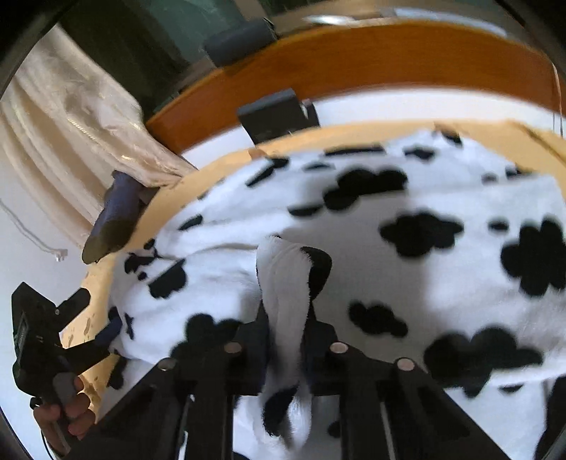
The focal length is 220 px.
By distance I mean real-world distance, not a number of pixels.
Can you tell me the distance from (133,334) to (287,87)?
35.8 centimetres

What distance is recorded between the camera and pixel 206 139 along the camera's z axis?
0.366 metres

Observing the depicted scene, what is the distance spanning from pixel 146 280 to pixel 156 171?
350 millimetres

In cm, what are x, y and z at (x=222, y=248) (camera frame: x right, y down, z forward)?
(-5.2, 0.1, 17.0)

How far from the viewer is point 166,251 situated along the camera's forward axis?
203 mm

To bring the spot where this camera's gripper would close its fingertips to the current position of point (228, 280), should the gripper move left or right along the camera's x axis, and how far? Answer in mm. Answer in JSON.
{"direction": "left", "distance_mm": 42}

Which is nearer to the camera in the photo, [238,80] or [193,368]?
[193,368]

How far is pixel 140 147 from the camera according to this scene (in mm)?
362

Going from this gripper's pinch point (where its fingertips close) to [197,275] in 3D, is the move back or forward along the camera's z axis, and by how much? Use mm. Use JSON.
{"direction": "forward", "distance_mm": 30}

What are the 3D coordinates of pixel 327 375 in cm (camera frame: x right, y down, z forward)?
(1.4, 4.3, 6.4)

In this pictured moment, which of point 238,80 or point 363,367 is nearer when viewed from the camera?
point 363,367

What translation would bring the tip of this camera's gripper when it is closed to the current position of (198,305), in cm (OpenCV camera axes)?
(-6.4, 0.5, 1.3)

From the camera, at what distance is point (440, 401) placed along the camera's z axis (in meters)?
0.043

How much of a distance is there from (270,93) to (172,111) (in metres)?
0.207

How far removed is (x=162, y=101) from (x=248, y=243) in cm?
51.7

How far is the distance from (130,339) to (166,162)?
395 millimetres

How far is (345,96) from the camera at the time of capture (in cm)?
25.3

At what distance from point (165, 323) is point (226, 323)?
2.12 inches

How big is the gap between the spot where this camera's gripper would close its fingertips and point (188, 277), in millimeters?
87

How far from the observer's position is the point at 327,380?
62 mm

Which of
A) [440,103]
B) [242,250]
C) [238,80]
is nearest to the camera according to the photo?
[242,250]

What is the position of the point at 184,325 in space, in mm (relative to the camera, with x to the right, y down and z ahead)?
(-73, 55, 136)

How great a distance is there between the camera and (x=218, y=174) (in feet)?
1.052

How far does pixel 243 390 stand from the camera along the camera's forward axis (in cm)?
6.4

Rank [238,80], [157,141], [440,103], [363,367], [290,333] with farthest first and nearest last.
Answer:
[157,141], [238,80], [440,103], [290,333], [363,367]

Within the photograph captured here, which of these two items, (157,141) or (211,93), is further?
(157,141)

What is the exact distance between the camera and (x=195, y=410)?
0.142ft
